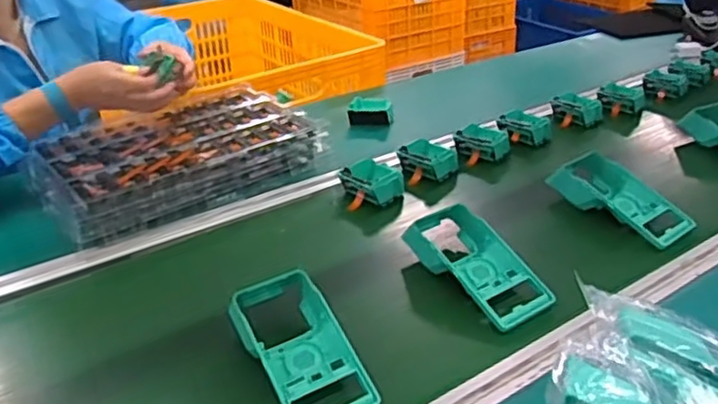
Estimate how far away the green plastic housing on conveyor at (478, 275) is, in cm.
75.7
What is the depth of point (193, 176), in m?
0.971
